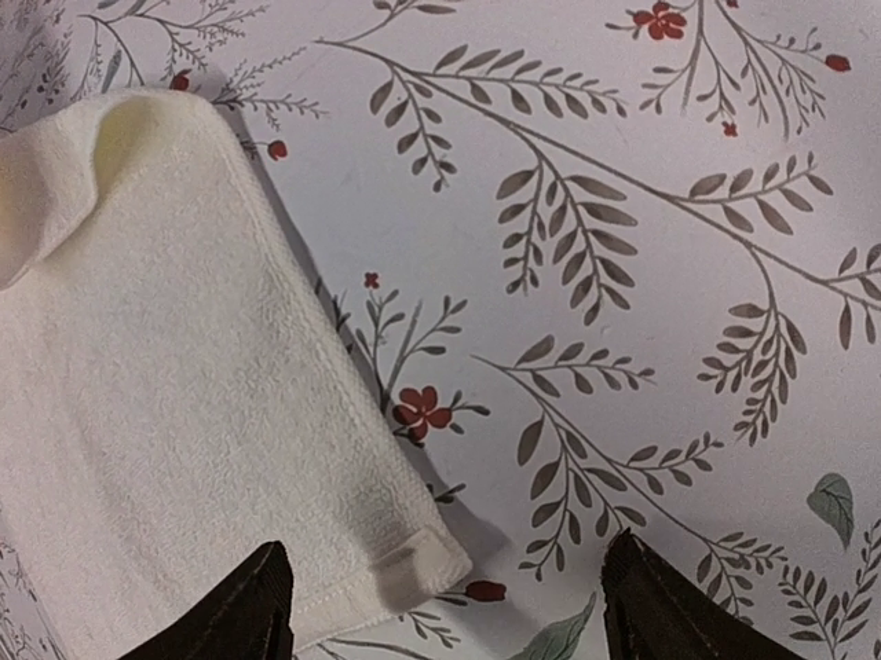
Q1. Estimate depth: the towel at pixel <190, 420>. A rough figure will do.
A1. 0.12 m

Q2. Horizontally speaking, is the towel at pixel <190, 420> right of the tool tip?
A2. no

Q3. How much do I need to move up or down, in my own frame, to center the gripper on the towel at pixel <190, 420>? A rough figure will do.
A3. 0.01 m up

